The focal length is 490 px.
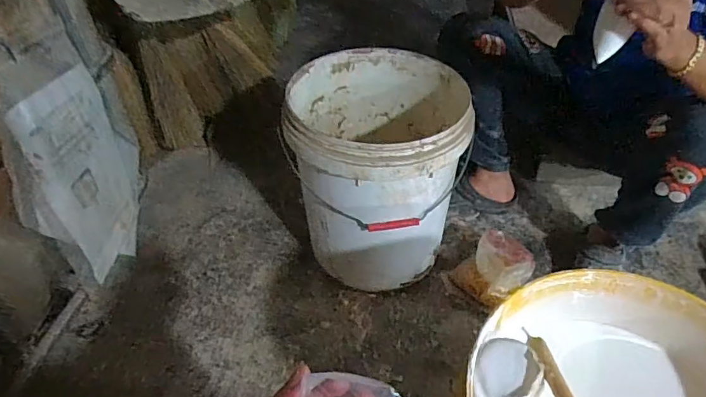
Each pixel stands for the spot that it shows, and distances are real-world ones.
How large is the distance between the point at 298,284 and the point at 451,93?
18.38 inches

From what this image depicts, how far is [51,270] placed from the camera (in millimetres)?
780

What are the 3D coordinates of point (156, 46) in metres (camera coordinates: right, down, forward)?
(-0.387, -0.302, 1.021)

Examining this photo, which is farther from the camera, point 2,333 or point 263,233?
point 263,233

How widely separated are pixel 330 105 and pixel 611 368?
0.663 metres

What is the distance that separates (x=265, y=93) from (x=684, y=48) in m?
0.894

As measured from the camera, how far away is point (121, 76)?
1.137 m

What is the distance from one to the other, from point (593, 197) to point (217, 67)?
3.103 ft

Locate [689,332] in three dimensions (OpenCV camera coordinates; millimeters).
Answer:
(366, 145, 496)

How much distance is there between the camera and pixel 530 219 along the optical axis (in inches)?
42.60

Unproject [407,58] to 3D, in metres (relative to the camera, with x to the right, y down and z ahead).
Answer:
(0.105, -0.261, 0.913)

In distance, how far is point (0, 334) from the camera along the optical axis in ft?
2.370

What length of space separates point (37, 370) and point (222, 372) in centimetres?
26.0

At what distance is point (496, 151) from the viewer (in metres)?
1.021

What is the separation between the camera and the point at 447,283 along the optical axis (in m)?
0.942

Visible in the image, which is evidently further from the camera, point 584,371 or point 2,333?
point 2,333

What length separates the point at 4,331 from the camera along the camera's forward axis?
0.728m

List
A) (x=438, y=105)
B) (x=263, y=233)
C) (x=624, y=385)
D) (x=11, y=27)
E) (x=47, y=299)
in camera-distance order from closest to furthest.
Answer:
(x=624, y=385)
(x=11, y=27)
(x=47, y=299)
(x=438, y=105)
(x=263, y=233)

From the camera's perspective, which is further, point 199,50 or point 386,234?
point 199,50

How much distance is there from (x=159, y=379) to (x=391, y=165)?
1.714 feet

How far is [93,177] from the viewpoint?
0.847 metres

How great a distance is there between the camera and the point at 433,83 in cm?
92.1

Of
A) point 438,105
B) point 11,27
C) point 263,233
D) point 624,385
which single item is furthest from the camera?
point 263,233
